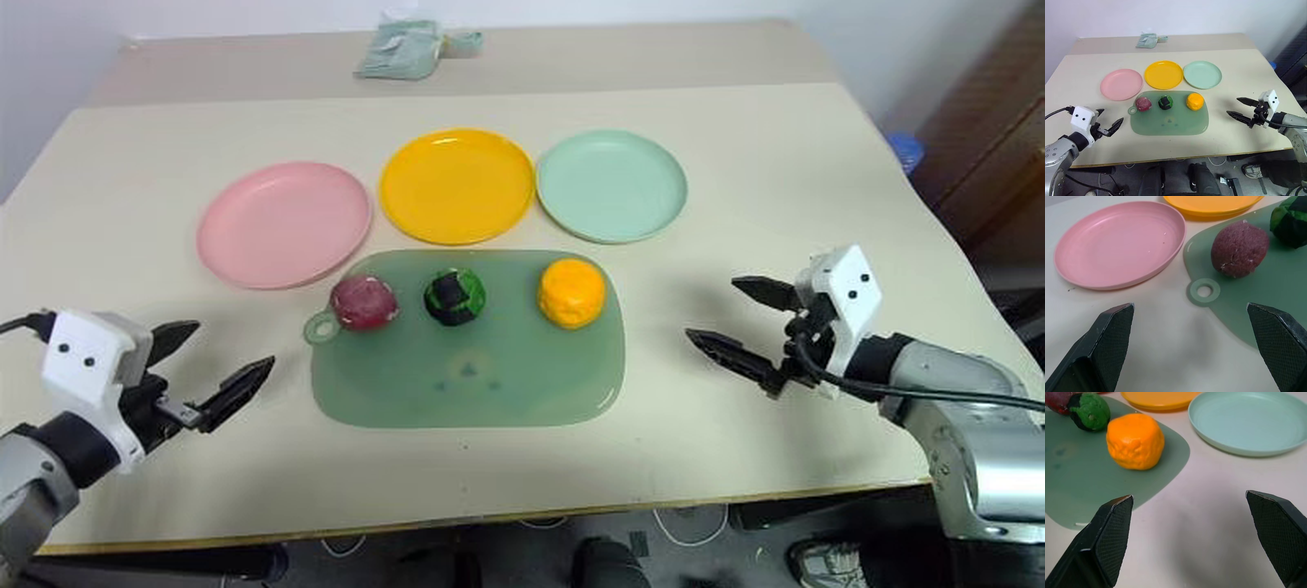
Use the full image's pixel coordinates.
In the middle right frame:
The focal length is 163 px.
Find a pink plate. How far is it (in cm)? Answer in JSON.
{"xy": [1118, 245], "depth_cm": 26.1}
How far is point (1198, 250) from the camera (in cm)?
23.2
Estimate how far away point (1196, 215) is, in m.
0.273
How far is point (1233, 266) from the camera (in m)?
0.166
